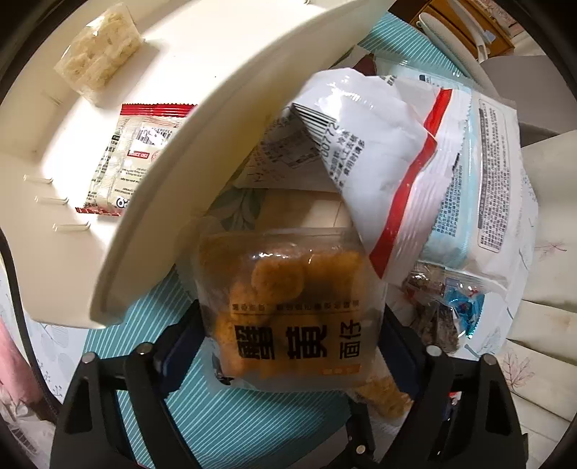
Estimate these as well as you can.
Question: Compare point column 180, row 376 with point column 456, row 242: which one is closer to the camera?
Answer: point column 180, row 376

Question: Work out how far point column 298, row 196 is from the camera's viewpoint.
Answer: 12.0 centimeters

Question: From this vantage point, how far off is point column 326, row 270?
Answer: 8.3 centimeters

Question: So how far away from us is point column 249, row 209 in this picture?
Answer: 12.9 centimeters

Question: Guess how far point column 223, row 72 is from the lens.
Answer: 12.0 centimeters

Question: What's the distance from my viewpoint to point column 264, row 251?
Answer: 8.5 centimeters

